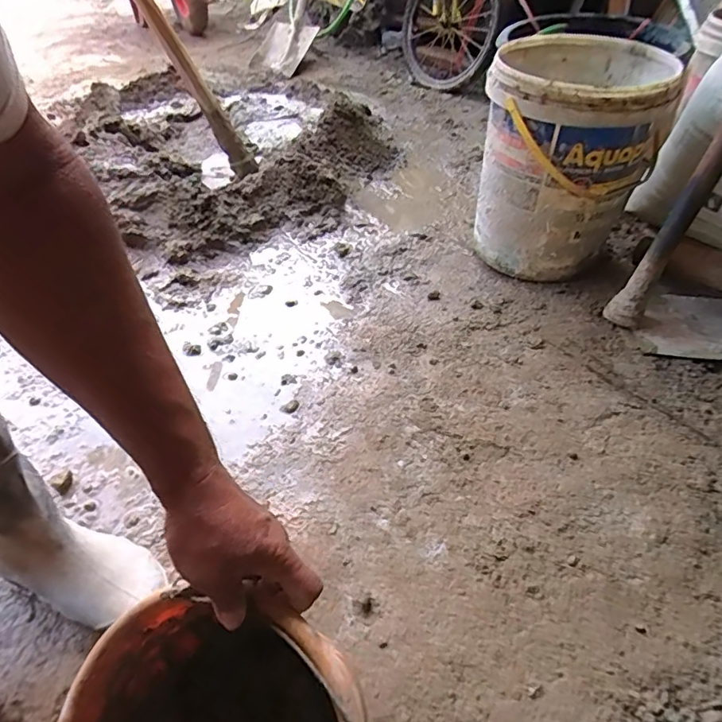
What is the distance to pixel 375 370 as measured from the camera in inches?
34.80

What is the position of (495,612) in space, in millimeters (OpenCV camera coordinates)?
(157, 293, 581)

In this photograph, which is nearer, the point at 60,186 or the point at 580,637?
the point at 60,186

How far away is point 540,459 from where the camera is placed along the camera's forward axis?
0.73 m

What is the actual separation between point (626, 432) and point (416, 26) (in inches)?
70.06

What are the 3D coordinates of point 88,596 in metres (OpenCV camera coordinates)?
(-0.309, 0.268, 0.567)

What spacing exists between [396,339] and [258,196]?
0.54 m

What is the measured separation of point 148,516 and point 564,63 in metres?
1.08

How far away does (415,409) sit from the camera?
2.666 ft

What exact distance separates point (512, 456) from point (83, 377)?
59.0cm

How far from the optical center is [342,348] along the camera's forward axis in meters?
0.92

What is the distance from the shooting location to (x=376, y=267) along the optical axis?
3.613 ft

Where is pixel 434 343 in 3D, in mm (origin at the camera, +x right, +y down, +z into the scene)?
(137, -32, 928)

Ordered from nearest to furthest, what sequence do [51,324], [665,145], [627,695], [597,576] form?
[51,324] < [627,695] < [597,576] < [665,145]

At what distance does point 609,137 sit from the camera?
80.3 centimetres

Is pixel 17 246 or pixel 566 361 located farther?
pixel 566 361

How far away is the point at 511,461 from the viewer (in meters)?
0.73

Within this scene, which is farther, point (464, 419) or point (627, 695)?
point (464, 419)

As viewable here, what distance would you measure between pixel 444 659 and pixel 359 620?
104 mm

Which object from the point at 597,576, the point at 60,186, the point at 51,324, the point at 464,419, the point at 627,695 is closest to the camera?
the point at 60,186

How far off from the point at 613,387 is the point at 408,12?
1781 mm

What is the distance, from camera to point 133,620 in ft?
1.32

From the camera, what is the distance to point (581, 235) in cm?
91.6
